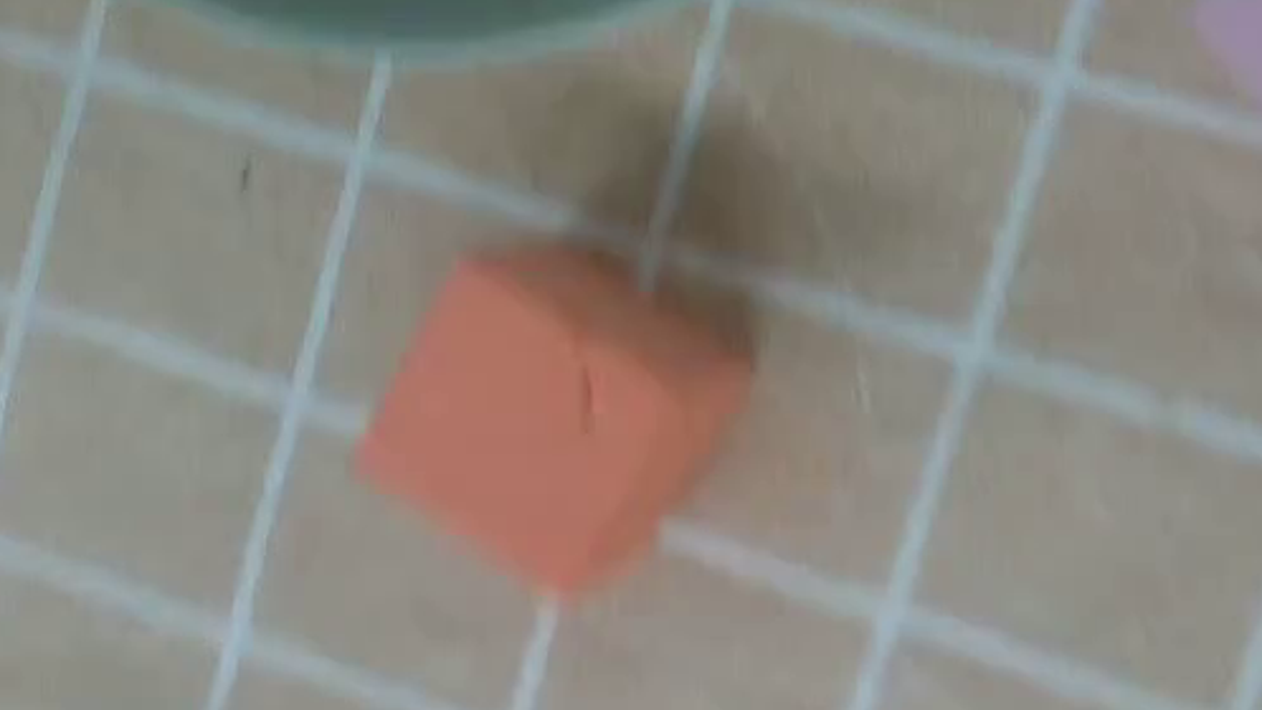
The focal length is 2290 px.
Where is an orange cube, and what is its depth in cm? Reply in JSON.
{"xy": [558, 399], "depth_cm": 30.0}
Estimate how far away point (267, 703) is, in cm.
35.8
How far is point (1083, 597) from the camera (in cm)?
31.3
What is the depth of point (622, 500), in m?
0.299
